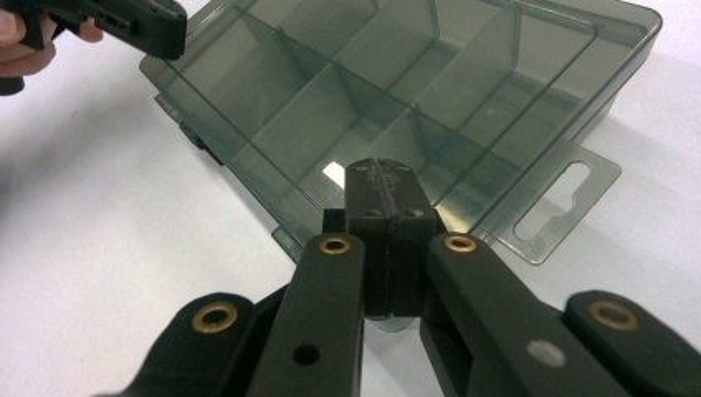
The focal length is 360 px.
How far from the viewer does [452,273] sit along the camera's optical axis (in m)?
0.066

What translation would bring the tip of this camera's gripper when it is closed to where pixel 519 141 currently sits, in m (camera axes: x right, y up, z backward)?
(0.046, 0.025, -0.004)

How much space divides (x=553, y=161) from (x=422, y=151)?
0.057m

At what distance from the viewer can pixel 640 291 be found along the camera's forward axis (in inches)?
4.86

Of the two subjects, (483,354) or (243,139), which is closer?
(483,354)

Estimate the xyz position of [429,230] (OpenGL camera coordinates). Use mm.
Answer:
(18, -7, -81)

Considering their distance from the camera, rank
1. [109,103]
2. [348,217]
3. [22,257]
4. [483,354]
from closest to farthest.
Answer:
[483,354] < [348,217] < [22,257] < [109,103]

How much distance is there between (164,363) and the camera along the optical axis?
0.165 ft

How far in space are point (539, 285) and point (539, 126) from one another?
0.060 meters

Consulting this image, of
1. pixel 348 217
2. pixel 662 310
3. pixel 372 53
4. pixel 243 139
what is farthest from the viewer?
pixel 372 53

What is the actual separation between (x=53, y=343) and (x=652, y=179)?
12.08 inches

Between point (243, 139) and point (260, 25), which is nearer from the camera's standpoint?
point (243, 139)

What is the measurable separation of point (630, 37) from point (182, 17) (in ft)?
0.610

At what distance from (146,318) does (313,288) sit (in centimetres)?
16.8

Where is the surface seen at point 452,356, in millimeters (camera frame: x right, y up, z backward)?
(20, -31, -70)

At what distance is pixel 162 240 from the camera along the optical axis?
0.684ft

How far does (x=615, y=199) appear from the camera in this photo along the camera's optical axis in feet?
0.454

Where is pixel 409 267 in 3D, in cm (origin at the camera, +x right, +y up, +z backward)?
(1.4, -1.6, -8.3)

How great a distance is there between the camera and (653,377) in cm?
4.6

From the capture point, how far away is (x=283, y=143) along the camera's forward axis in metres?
0.169

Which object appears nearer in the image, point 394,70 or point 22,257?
point 394,70

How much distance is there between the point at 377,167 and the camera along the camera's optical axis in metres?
0.116

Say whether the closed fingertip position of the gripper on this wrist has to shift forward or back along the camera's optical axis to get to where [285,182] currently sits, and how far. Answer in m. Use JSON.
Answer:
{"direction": "forward", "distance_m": 0.025}

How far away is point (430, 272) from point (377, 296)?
1.7 centimetres

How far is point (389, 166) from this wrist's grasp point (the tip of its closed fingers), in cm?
1.8

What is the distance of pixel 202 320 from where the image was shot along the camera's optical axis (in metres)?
0.059

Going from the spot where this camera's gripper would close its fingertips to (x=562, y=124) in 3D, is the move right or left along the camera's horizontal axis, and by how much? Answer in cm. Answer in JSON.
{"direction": "right", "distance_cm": 5.8}
